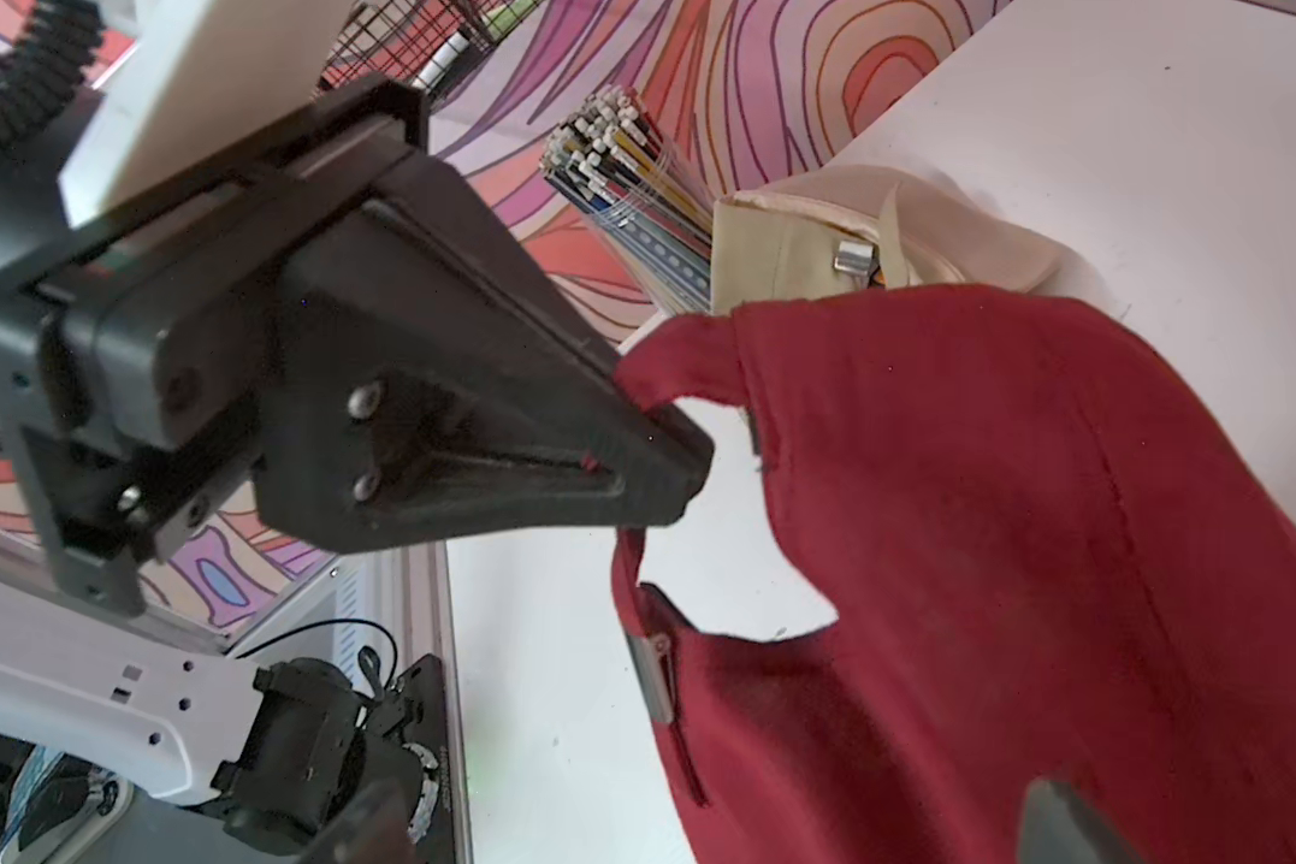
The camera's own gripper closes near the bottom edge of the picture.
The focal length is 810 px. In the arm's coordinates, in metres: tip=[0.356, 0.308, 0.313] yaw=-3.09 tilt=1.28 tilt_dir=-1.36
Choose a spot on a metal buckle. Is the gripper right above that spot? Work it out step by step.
Metal buckle: pixel (655, 675)
Going straight down, the gripper lands: below the image
Offset right in the image: about -0.037 m
Offset up in the image: about 0.040 m
Image right, in the arm's axes = (cos(yaw), sin(yaw)) = (cos(-3.09), sin(-3.09)) = (-0.999, -0.052)
Image up, in the arm's axes = (-sin(yaw), cos(yaw)) = (0.052, -0.999)
Move = offset right * image right + offset up * image up = -0.037 * (-0.999, -0.052) + 0.040 * (0.052, -0.999) = (0.039, -0.038) m
New position = tip + move = (0.356, 0.308) + (0.039, -0.038) = (0.395, 0.270) m
Distance to move = sqrt(0.039^2 + (-0.038)^2) = 0.054 m
Lined up (within 0.02 m)? 0.054 >= 0.02, so no
